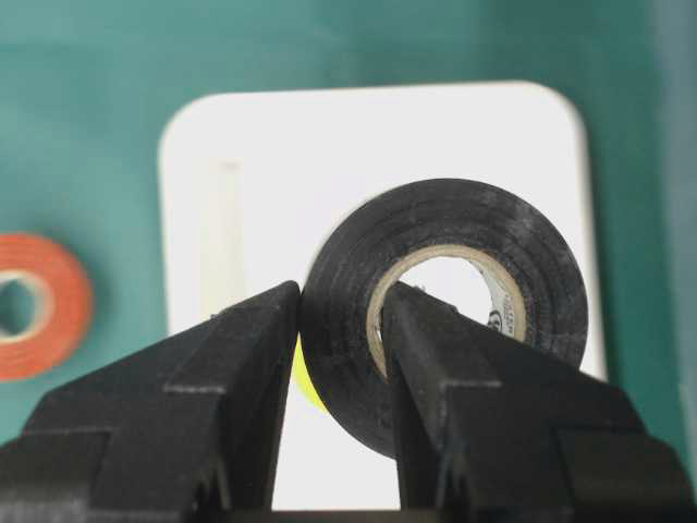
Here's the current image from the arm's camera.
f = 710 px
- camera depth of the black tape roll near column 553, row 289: 15 cm
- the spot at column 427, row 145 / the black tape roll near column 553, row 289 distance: 26 cm
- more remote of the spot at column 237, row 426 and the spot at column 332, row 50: the spot at column 332, row 50
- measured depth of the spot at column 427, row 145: 41 cm
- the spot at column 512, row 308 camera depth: 16 cm
